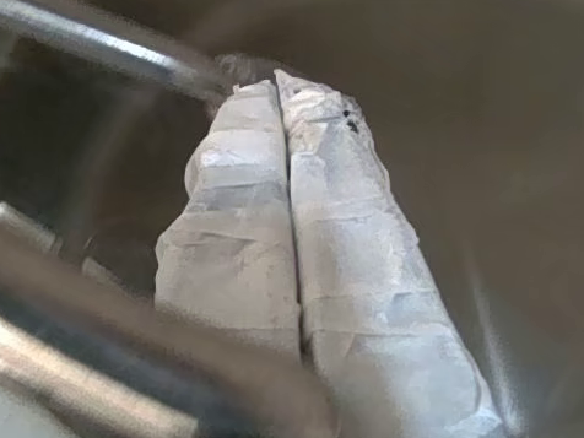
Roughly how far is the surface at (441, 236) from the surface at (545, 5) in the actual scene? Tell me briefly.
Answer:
My estimate is 10.8cm.
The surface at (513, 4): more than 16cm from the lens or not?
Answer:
Yes.
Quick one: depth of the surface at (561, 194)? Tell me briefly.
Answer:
About 29.4cm.
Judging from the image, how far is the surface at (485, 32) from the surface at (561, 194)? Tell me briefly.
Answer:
Around 7.4cm, point to point.
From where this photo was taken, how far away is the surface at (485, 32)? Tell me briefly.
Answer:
About 32.1cm from the camera.
